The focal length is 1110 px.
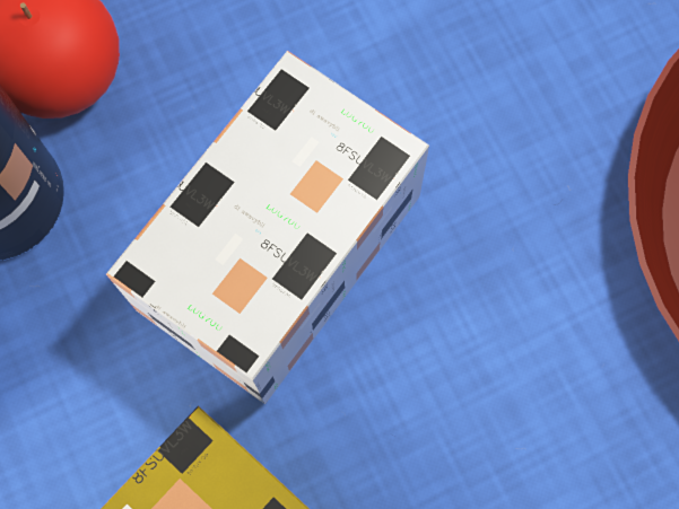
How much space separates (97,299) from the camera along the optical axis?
1.748 feet

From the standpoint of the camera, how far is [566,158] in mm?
551

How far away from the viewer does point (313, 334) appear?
1.695 ft

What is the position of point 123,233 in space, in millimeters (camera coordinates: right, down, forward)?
(-105, -10, 542)

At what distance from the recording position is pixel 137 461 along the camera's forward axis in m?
0.512

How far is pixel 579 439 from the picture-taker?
20.18 inches

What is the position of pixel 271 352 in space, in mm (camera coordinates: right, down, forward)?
(-28, 40, 454)

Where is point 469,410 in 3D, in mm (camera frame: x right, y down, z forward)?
(61, 73, 517)

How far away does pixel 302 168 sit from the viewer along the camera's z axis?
47.5cm

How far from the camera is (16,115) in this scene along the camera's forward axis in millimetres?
471

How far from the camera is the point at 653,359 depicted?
20.57 inches

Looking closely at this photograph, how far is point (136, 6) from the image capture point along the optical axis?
1.887ft
